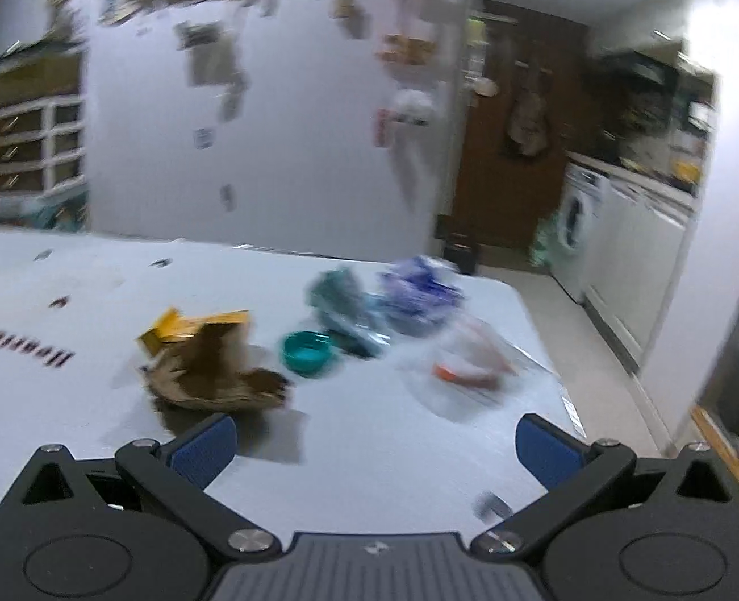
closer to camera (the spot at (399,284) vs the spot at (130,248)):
the spot at (399,284)
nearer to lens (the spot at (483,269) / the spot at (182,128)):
the spot at (182,128)
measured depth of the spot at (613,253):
2.048 metres
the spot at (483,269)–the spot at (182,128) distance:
2.211 metres
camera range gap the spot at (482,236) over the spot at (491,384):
2.775 metres
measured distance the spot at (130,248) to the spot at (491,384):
0.591 metres
